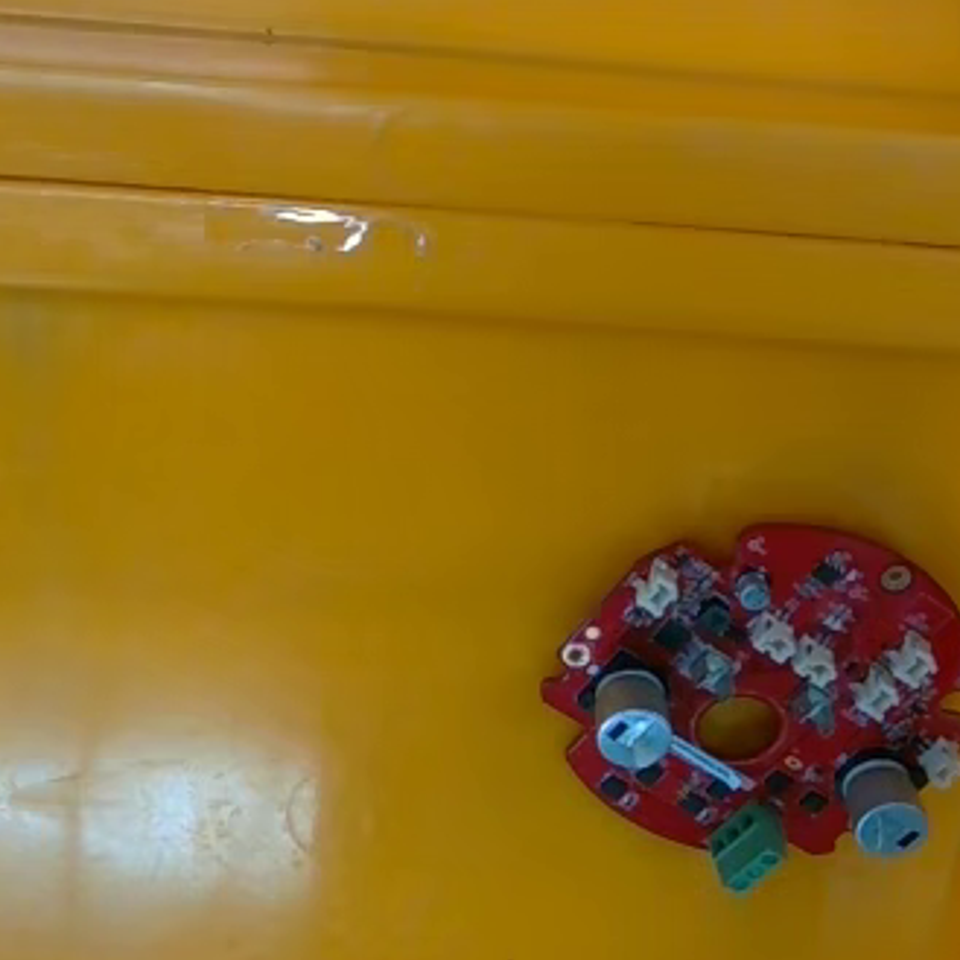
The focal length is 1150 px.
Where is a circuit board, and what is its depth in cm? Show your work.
Pixel: (751, 716)
Opposite edges: (556, 675), (946, 696)
Apparent size = √((946 - 556)² + (696 - 675)²) = 391 px
Real size ≈ 8.6 cm
Distance from the camera = focal length × real size / apparent size = 1150 × 8.6 / 391 = 25.3 cm
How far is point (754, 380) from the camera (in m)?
0.237
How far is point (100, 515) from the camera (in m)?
0.246
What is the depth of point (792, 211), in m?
0.162
